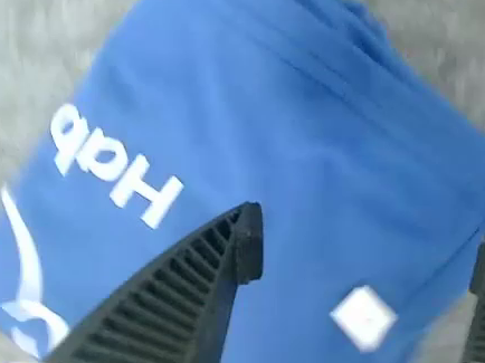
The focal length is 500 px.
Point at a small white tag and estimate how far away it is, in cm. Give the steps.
Position in the image: (364, 317)
Edge pixels: (344, 298), (383, 337)
Size in pixels = √((383 − 344)² + (337 − 298)²) = 55 px
True size ≈ 2.0 cm
Distance = focal length × true size / size in pixels = 500 × 2.0 / 55 = 18.2 cm
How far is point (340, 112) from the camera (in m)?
0.182
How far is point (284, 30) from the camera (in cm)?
18.0
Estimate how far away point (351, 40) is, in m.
0.183
